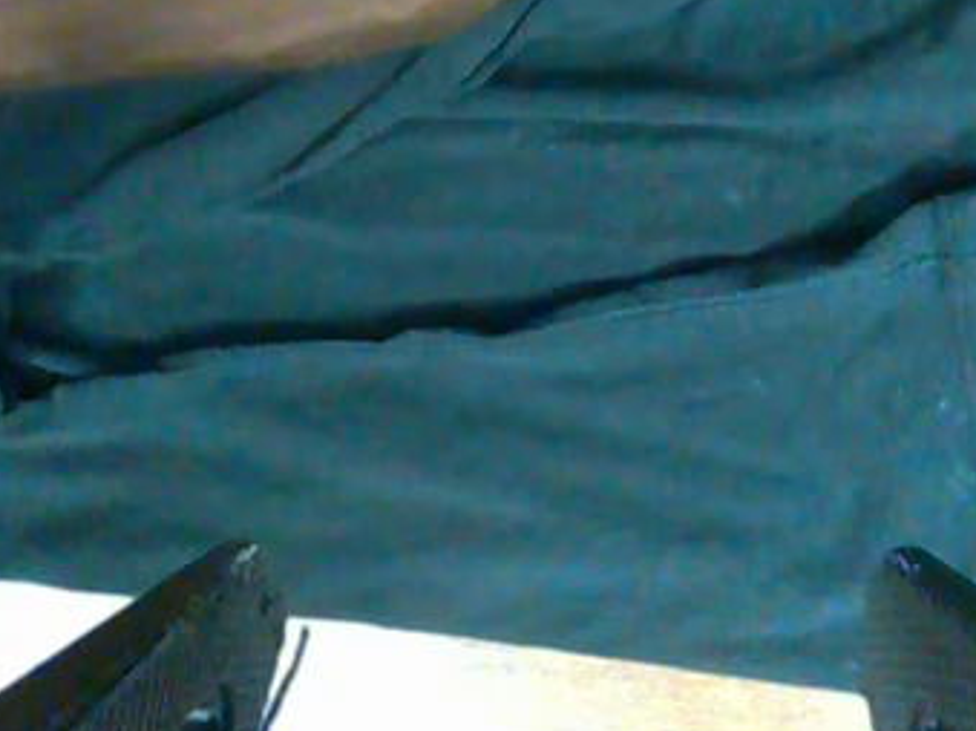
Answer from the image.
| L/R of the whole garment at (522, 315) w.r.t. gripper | left |
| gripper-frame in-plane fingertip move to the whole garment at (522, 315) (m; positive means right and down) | -0.02, 0.07 |
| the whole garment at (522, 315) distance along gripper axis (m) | 0.19 |
